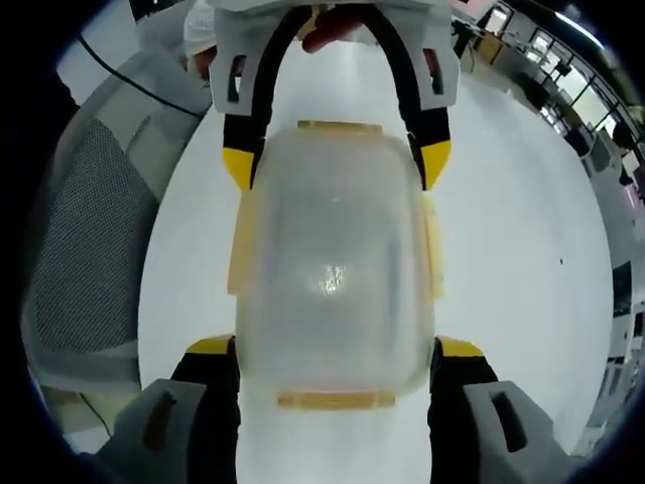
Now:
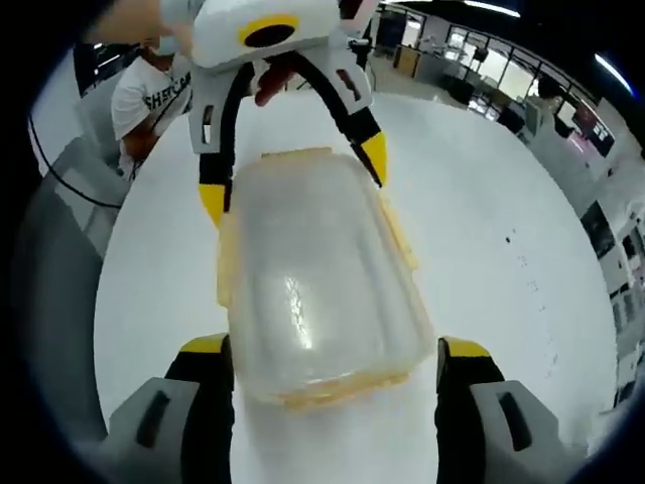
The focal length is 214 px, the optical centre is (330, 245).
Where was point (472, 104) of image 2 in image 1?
[543, 111]
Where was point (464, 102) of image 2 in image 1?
[536, 106]
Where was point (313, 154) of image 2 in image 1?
moved
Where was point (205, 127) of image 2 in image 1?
moved
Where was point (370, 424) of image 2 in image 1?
hidden
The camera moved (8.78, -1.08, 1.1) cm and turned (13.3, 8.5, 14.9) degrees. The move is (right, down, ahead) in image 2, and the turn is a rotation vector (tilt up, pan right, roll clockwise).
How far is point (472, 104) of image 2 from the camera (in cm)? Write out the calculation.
In image 1: (543, 111)
Lens distortion: too large to triangulate
Estimated depth ≈ 293.6 cm
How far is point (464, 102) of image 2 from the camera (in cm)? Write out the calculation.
In image 1: (536, 106)
Lens distortion: too large to triangulate
Estimated depth ≈ 303.8 cm
